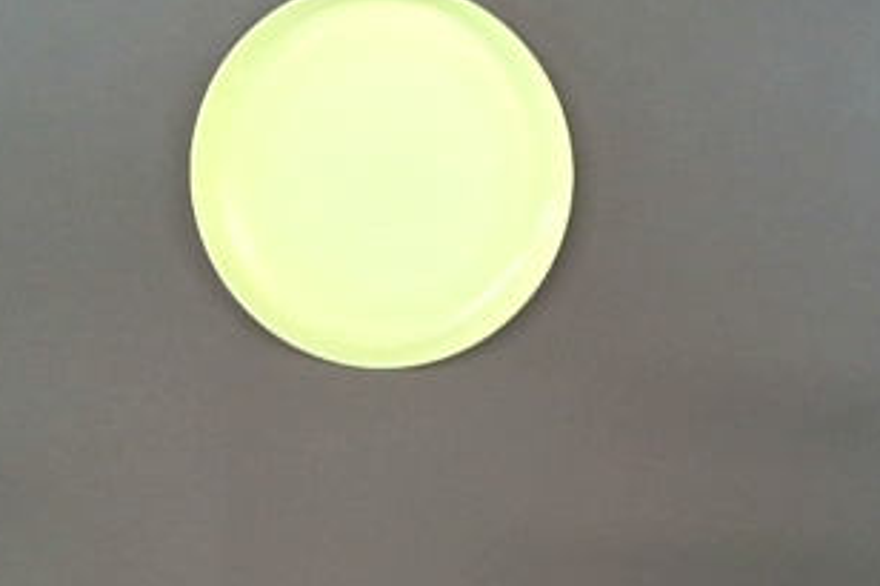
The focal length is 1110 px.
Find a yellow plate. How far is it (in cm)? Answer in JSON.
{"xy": [378, 141], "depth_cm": 54.3}
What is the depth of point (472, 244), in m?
0.556
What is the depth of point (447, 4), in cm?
52.0
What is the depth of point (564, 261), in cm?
56.1
